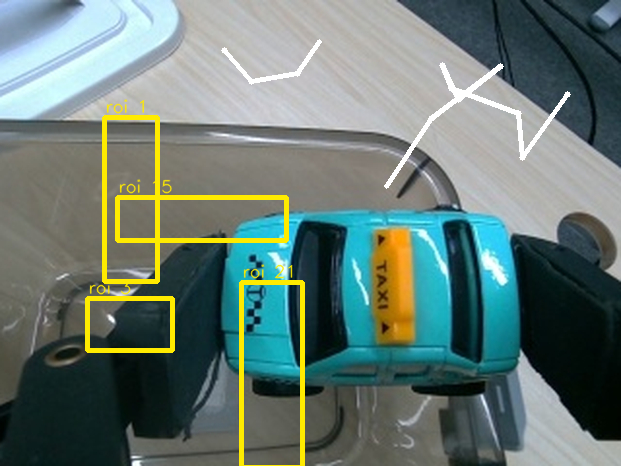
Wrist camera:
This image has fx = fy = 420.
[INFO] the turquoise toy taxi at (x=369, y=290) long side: 5.7cm
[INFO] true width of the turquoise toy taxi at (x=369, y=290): 3.2cm
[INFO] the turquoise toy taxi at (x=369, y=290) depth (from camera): 7.5cm
